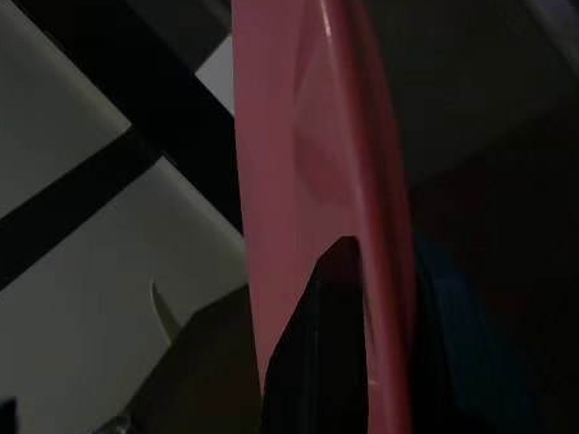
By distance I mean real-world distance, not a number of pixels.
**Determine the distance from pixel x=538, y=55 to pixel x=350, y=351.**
1.017 m

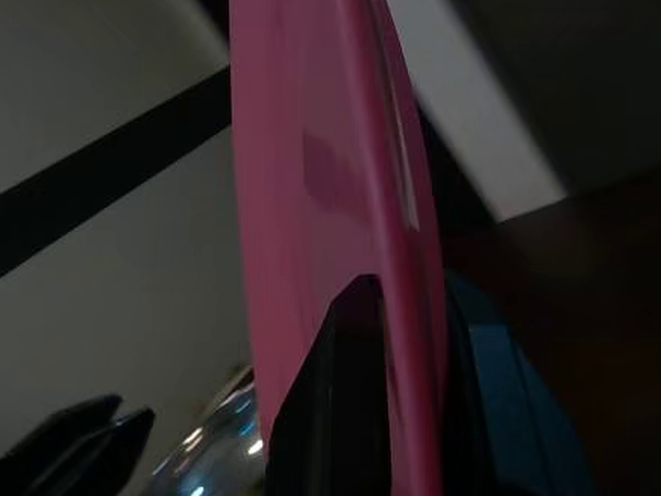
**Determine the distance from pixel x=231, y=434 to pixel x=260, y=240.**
0.321 m

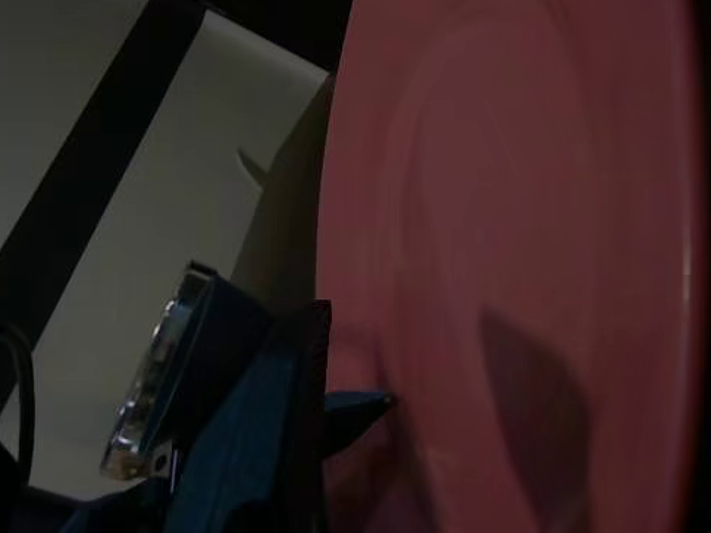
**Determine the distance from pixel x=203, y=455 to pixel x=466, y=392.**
0.081 m

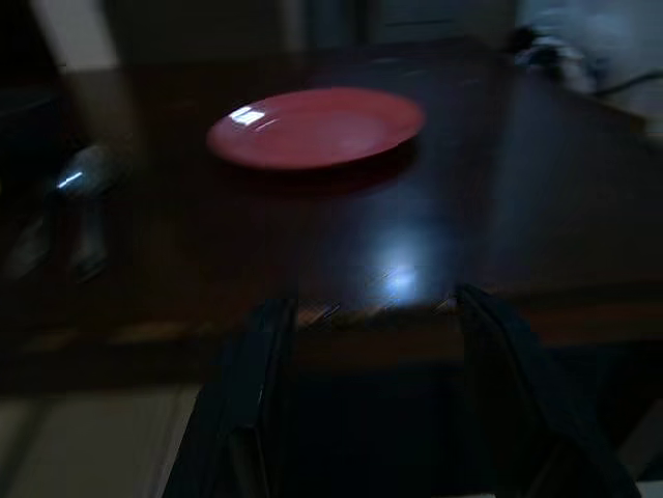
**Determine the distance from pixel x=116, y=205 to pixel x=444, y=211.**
0.253 m

